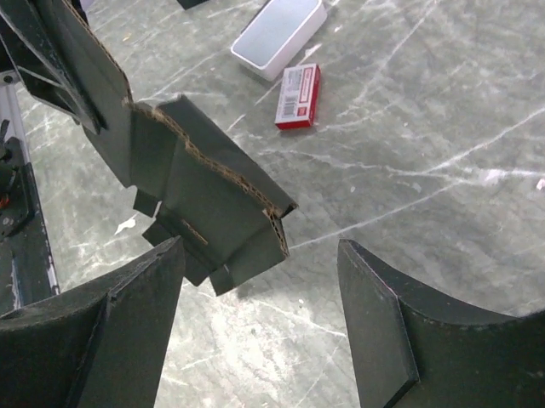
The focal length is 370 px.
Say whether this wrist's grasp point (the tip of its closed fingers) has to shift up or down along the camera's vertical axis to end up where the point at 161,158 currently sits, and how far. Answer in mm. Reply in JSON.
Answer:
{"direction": "up", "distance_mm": 47}

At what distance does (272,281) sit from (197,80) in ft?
0.956

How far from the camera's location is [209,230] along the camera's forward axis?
26.0cm

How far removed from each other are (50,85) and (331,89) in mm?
253

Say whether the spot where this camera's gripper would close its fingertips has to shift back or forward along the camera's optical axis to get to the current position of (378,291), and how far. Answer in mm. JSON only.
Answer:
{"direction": "back", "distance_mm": 58}

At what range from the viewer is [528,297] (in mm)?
246

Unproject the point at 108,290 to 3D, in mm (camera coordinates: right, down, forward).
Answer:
(-41, 21, 92)

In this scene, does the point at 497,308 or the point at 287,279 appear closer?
the point at 497,308

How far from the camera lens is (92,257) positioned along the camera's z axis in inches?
17.83

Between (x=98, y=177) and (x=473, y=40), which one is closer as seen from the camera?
(x=473, y=40)

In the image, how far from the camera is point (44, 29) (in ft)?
0.794

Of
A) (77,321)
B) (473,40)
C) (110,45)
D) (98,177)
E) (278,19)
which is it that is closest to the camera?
(77,321)

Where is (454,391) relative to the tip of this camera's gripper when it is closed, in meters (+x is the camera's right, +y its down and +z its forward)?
(0.034, 0.012, -0.090)

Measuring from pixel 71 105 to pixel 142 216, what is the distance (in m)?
0.188

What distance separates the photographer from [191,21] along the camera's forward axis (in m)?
0.536

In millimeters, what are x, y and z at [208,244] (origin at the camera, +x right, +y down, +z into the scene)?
(-48, 30, 274)

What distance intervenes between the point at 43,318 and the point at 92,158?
1.673 feet

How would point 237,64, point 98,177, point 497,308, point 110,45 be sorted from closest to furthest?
point 497,308, point 237,64, point 98,177, point 110,45

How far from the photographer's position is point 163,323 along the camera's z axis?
123mm

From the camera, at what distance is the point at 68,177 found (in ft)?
1.762

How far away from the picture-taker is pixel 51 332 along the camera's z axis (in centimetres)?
6.2

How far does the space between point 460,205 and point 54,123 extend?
61.7 centimetres

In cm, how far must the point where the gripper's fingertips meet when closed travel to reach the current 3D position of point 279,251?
6.8

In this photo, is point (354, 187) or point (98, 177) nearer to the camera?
point (354, 187)

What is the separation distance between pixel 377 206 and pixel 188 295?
20.3 cm

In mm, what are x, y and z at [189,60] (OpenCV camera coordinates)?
(-114, -196, 504)

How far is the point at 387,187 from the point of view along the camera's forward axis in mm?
318
